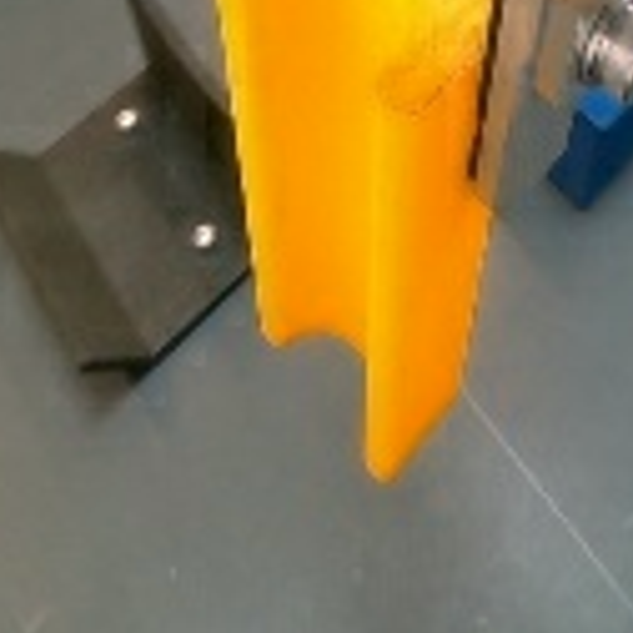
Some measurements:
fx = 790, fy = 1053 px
For the spot at pixel (148, 183) versus the spot at pixel (595, 414), closer to the camera is the spot at pixel (595, 414).
The distance between the camera and the spot at pixel (535, 379) comes out to 0.356 meters.
The spot at pixel (600, 248) appears at a camera distance of 0.378 meters.
Ranking the spot at pixel (77, 27) and the spot at pixel (253, 499) by depth, the farther comes out as the spot at pixel (77, 27).
The camera sees the spot at pixel (138, 565) at a depth of 0.343 meters.
The spot at pixel (600, 248) and the spot at pixel (77, 27) are 0.312 meters apart.
